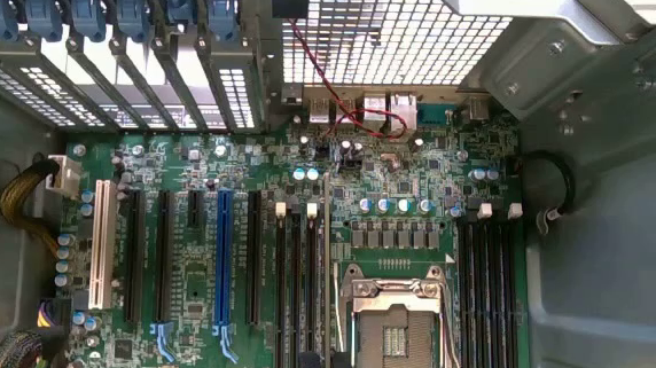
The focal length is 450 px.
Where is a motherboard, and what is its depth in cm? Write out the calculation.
Position in the image: (201, 302)
Endpoints: (57, 286), (523, 259)
Span in pixels = √((523 - 57)² + (286 - 259)²) = 467 px
Real span ≈ 31.5 cm
Distance from the camera = focal length · real span / span in pixels = 450 · 31.5 / 467 = 30.4 cm
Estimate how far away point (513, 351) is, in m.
0.298
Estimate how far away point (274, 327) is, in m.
0.303
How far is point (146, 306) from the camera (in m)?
0.306
